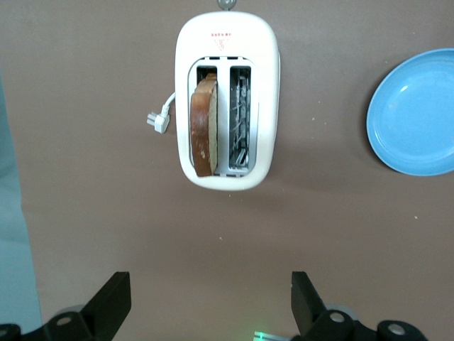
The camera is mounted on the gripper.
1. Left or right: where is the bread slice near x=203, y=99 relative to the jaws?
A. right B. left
B
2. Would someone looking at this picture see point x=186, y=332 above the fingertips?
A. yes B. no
B
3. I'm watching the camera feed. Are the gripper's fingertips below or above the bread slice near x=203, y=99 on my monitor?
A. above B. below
B
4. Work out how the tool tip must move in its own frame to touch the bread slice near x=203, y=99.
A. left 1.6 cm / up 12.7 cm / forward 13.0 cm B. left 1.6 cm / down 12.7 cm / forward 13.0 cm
A
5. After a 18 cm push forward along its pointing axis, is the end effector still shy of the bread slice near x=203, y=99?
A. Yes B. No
B
